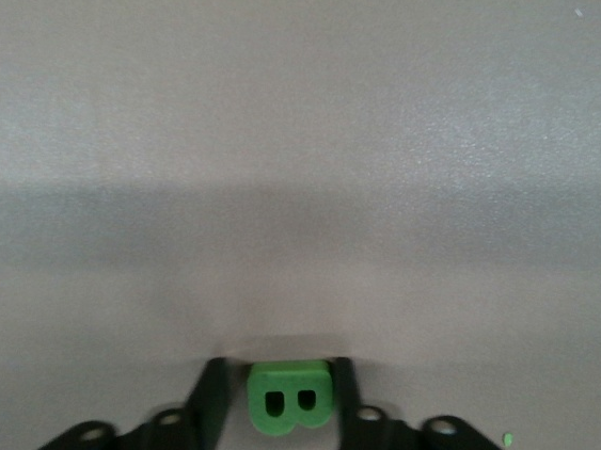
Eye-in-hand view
| the spot at pixel (544, 411) observed depth | 15.3 cm |
| the spot at pixel (147, 2) camera range | 14.4 cm |
| point-to-point distance the spot at pixel (544, 411)–the spot at pixel (414, 190) | 9.8 cm |
| d(the spot at pixel (503, 277), the spot at pixel (363, 131)) | 7.4 cm |
| camera-to-spot at pixel (363, 131) distance | 14.6 cm |
| lens-to-spot at pixel (503, 277) distance | 14.9 cm |
| the spot at pixel (218, 278) depth from viewpoint | 15.2 cm |
| dist the spot at pixel (218, 278) to the spot at pixel (147, 2) | 10.0 cm |
